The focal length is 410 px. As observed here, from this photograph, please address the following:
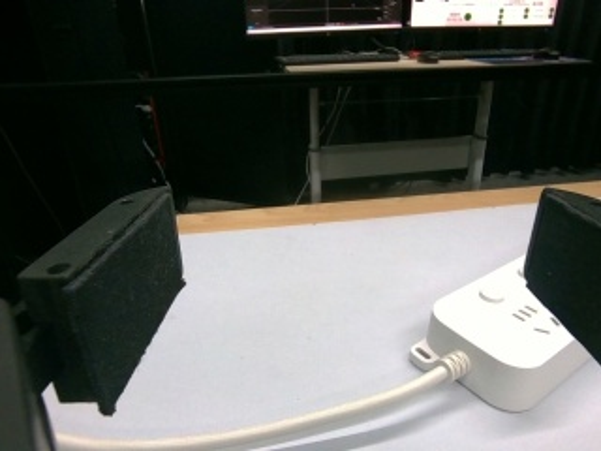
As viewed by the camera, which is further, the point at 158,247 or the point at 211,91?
the point at 211,91

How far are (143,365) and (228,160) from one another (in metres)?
1.883

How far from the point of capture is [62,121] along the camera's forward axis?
1.252 meters

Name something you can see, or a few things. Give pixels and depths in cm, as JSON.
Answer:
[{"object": "strip", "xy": [502, 342], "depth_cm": 20.8}]

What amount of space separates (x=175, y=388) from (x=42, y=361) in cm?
19.0

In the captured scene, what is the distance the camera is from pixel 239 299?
1.008 feet

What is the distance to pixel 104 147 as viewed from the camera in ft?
4.445

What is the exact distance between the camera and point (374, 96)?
7.083 ft

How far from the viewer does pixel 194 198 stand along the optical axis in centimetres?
215.2

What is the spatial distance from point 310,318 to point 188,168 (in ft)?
6.324

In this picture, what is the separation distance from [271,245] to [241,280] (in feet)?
0.204

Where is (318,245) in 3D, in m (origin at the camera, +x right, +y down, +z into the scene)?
(0.017, 0.018, 0.380)

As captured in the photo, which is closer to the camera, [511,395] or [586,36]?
[511,395]

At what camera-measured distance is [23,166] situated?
1200 millimetres

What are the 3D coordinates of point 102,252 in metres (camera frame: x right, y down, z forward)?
(-0.033, 0.005, 0.069)

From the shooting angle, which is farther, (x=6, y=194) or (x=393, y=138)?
(x=393, y=138)

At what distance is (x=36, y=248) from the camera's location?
127.9cm

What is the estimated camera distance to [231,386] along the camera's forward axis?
232mm
